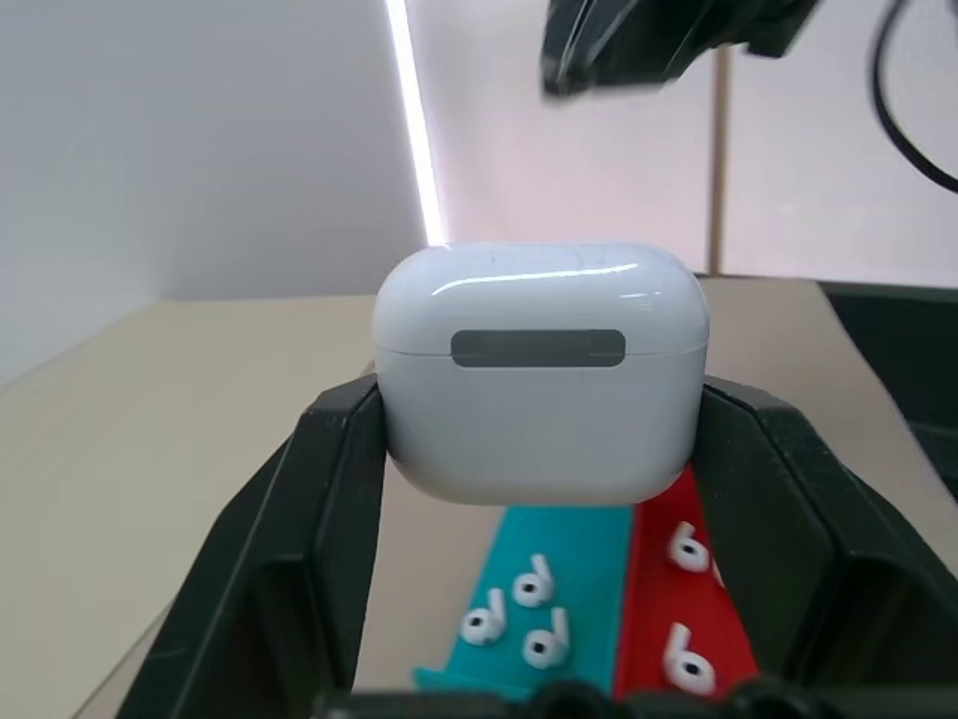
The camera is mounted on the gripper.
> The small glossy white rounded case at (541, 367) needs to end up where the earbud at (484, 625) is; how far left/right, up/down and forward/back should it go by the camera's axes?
Left: 0.7 cm; down: 11.0 cm; forward: 16.2 cm.
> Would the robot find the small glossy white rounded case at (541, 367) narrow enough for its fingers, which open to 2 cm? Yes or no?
No.
